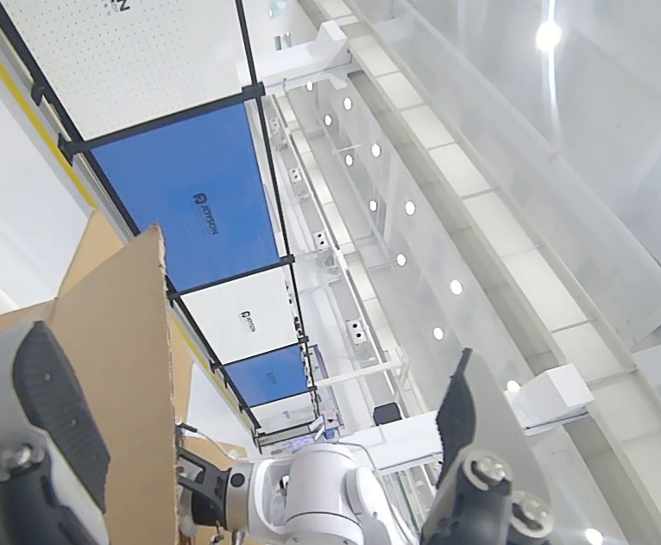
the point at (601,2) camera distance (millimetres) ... 4120
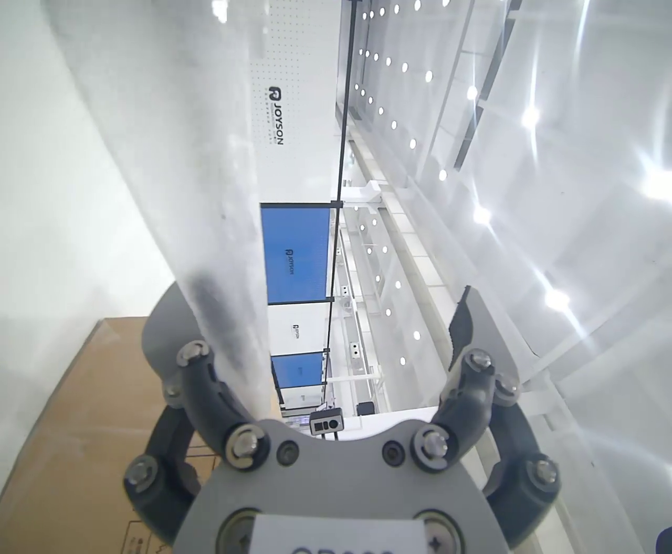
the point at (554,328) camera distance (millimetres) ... 3684
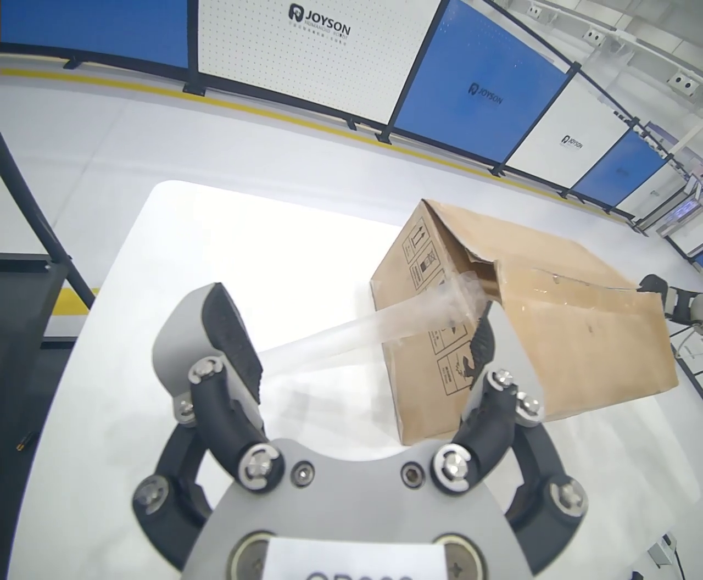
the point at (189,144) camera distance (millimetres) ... 1358
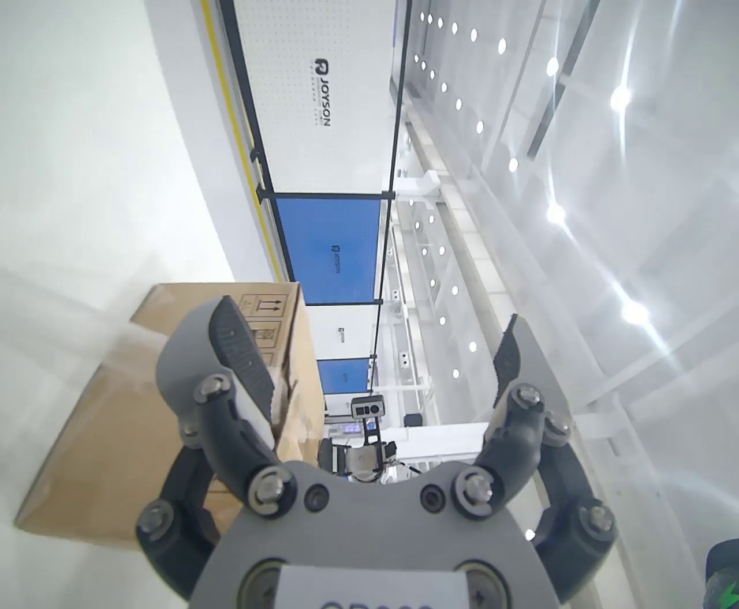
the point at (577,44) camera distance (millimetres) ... 3586
